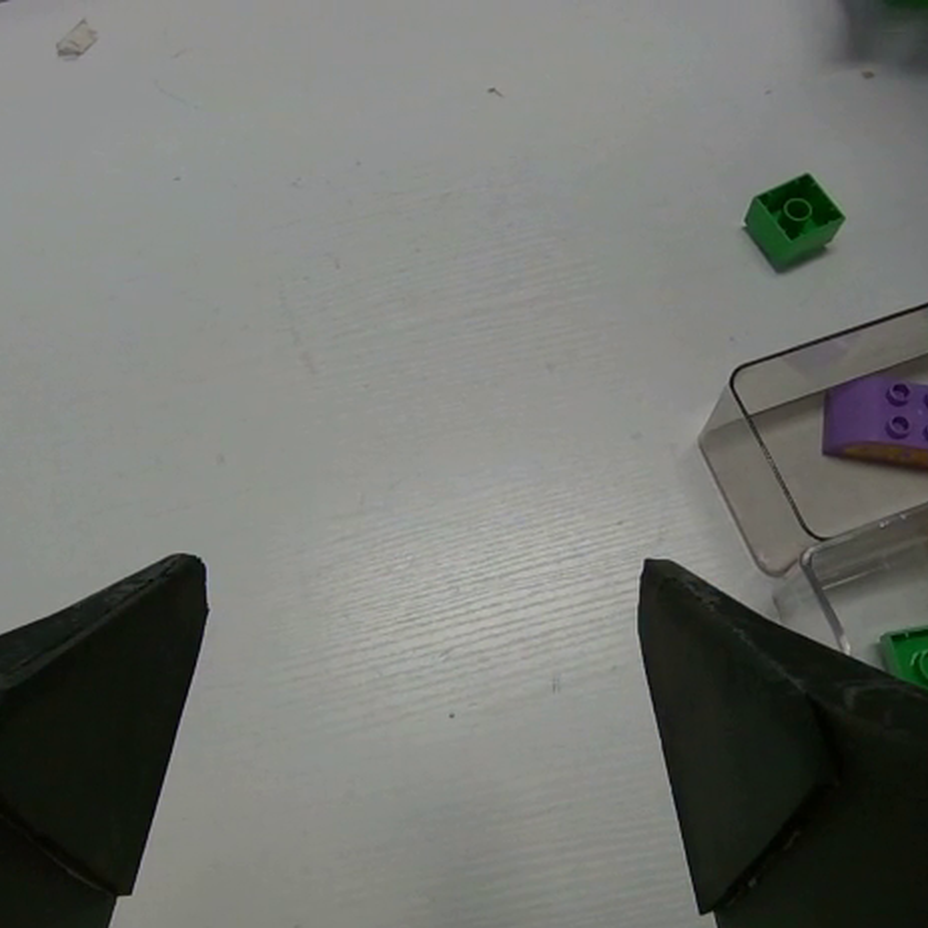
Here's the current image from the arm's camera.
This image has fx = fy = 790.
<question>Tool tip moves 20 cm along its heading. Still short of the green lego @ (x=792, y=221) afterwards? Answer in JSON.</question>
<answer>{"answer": true}</answer>
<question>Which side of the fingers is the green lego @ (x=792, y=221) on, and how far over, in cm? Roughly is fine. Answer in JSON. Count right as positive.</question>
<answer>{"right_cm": 17}</answer>
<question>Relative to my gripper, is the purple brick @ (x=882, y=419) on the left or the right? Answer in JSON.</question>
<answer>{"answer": "right"}</answer>
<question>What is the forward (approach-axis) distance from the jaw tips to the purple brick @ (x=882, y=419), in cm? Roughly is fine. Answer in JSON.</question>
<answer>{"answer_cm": 16}</answer>
